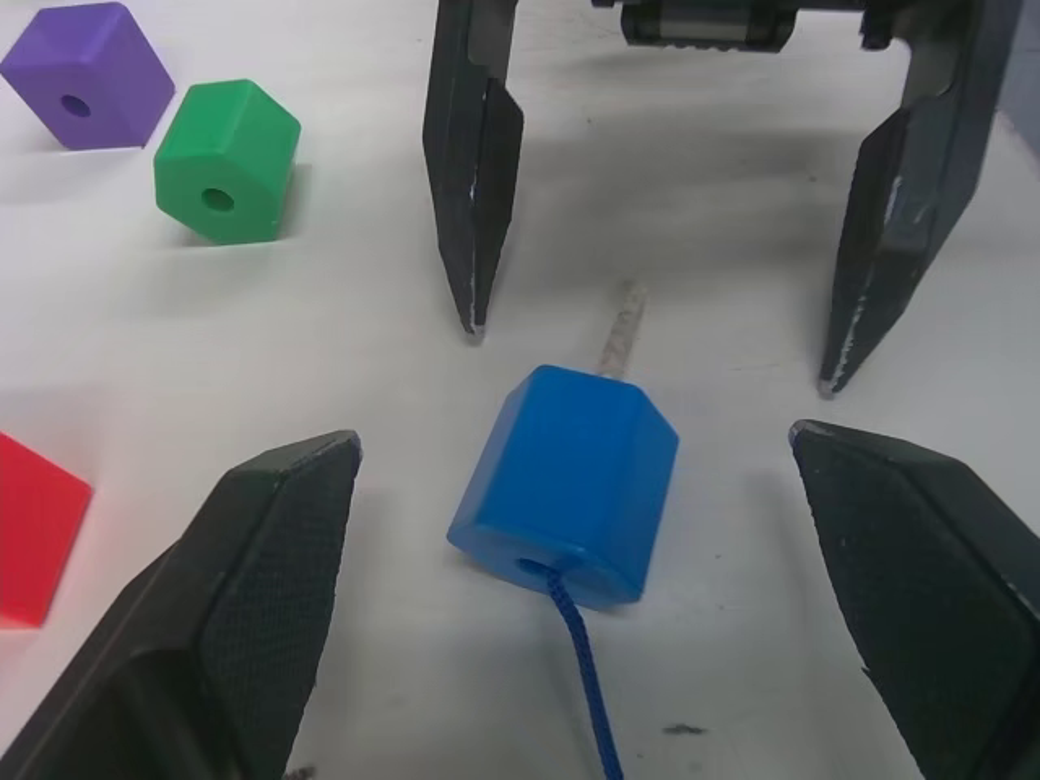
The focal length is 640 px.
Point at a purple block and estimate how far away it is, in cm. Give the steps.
Location: (85, 69)
Endpoints: (42, 121), (142, 34)
Apparent size = √((142 - 42)² + (121 - 34)²) = 133 px
Real size ≈ 4.2 cm
Depth = focal length · real size / apparent size = 640 · 4.2 / 133 = 20.2 cm
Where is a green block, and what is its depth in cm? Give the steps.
Location: (225, 153)
Endpoints: (207, 237), (241, 80)
Apparent size = √((241 - 207)² + (237 - 80)²) = 161 px
Real size ≈ 4.1 cm
Depth = focal length · real size / apparent size = 640 · 4.1 / 161 = 16.3 cm
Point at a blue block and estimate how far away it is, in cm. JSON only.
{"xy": [569, 486], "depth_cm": 9.6}
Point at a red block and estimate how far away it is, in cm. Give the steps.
Location: (44, 499)
Endpoints: (46, 460), (46, 615)
Apparent size = 615 - 460 = 155 px
Real size ≈ 3.0 cm
Depth = focal length · real size / apparent size = 640 · 3.0 / 155 = 12.4 cm
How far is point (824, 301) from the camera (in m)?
0.140
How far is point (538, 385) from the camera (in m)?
0.107
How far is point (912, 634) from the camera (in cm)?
7.1
